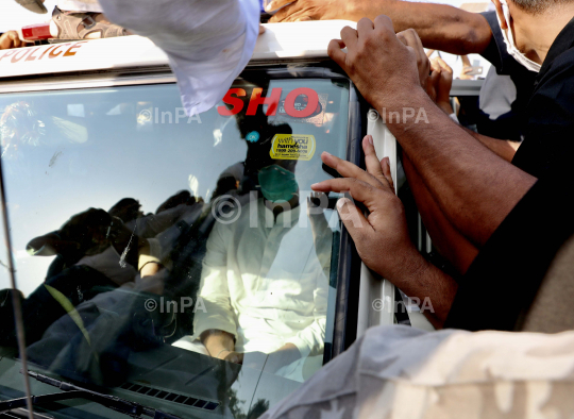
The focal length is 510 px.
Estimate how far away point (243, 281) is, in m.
1.50
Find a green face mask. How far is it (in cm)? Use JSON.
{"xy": [277, 183], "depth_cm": 151.3}
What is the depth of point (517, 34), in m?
1.92
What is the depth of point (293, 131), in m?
1.52
